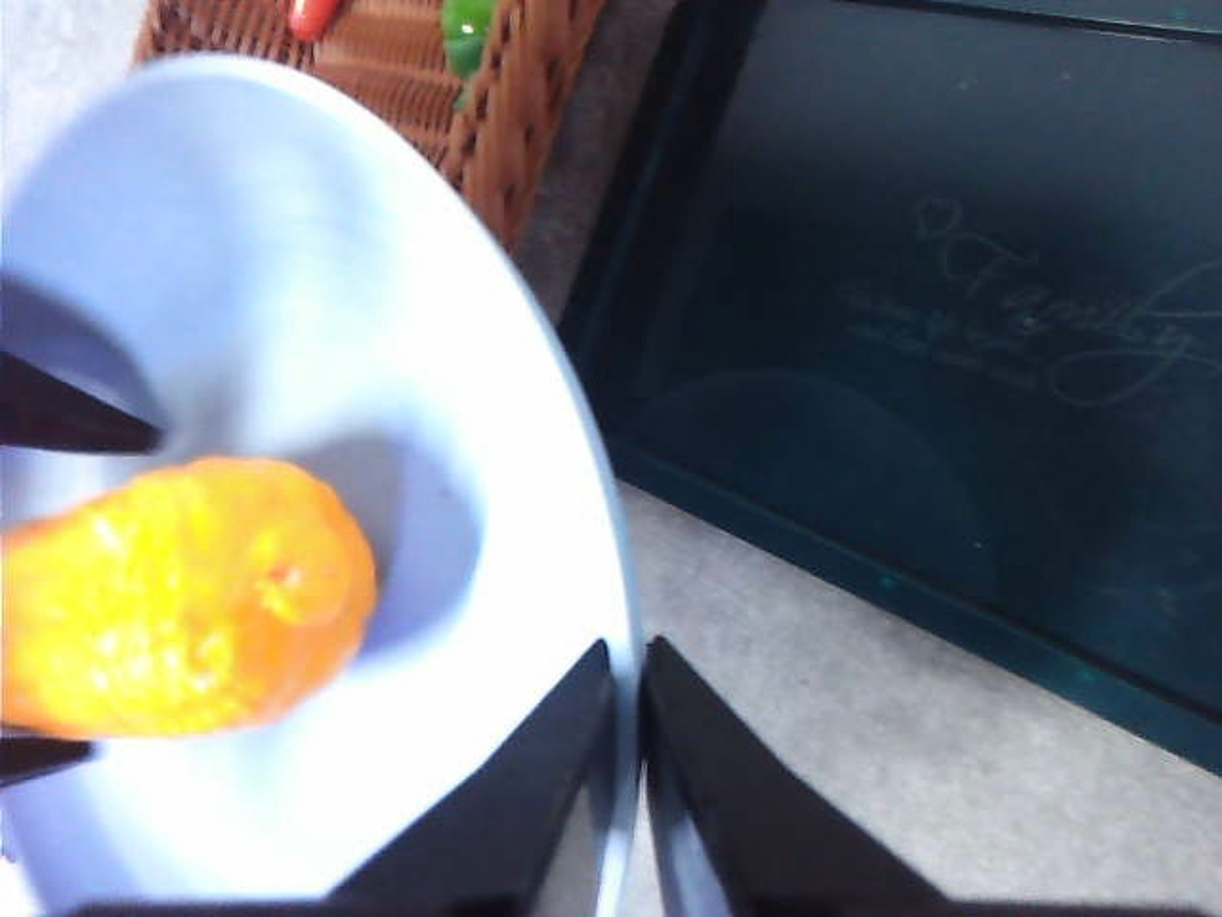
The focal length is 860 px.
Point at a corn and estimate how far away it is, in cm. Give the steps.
Position in the image: (182, 602)
Edge pixels: (190, 463), (190, 734)
Size in pixels = 734 - 463 = 271 px
Actual size ≈ 4.5 cm
Distance from the camera = focal length * actual size / size in pixels = 860 * 4.5 / 271 = 14.3 cm
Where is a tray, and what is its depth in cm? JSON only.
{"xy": [917, 344], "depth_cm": 22.8}
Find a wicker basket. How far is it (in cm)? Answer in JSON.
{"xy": [518, 98], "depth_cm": 25.1}
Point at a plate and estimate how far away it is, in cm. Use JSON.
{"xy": [289, 287], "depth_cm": 15.9}
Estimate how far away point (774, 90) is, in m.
0.258
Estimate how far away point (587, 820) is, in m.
0.088
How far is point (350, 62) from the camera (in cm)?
35.2
